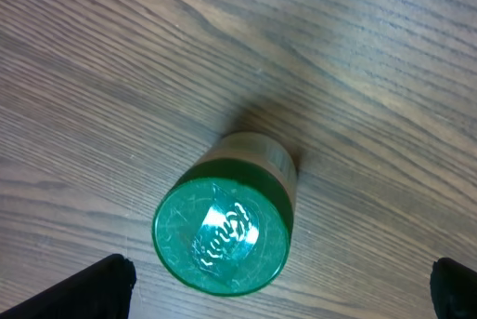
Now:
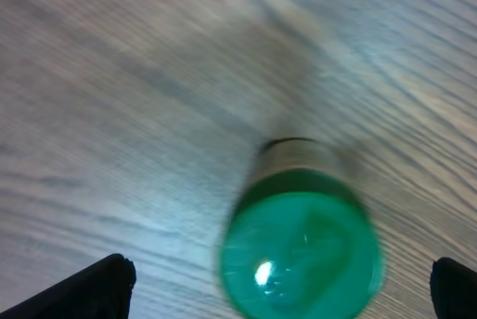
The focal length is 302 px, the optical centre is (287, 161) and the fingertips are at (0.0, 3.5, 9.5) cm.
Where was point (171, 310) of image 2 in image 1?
[160, 288]
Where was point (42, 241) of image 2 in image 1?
[46, 236]
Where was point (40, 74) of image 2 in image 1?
[19, 96]
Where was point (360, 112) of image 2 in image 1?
[293, 101]
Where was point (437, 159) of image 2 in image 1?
[374, 138]
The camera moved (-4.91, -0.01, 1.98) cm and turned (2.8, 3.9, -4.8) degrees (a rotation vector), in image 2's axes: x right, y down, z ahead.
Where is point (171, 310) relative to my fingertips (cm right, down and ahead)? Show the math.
Same point in image 1: (160, 288)
Lens distortion: small
With the camera's turn undone = (160, 288) rotated by (-2.8, -3.9, 4.8) degrees = (120, 298)
Shift in x = 120 - 171 = -51 px
Pixels from centre = 120 - 287 = -167 px
Depth = (focal length * move right - pixels from centre * move ahead) / shift = (302 * (-4.91) - (-167) * 1.98) / (-51) = (-1482.82 - (-330.66)) / (-51) = -1152.16 / (-51) = 22.6 cm
Right of the camera ~ -8.8 cm
Down from the camera ~ 11.2 cm
Offset = (right, down, depth) - fingertips = (-8.8, 11.2, 22.6) - (0.0, 3.5, 9.5) = (-8.8, 7.7, 13.1) cm
Between the fingers? no
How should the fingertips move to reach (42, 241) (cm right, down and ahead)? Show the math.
Same point in image 1: (46, 236)
Lens distortion: small
With the camera's turn undone = (46, 236) rotated by (-2.8, -3.9, 4.8) degrees = (0, 234)
Shift in x = 0 - 42 = -42 px
Pixels from centre = 0 - 287 = -287 px
Depth = (focal length * move right - pixels from centre * move ahead) / shift = (302 * (-4.91) - (-287) * 1.98) / (-42) = (-1482.82 - (-568.26)) / (-42) = -914.56 / (-42) = 21.8 cm
Right of the camera ~ -18.0 cm
Down from the camera ~ 5.8 cm
Offset = (right, down, depth) - fingertips = (-18.0, 5.8, 21.8) - (0.0, 3.5, 9.5) = (-18.0, 2.3, 12.3) cm
Between the fingers? no
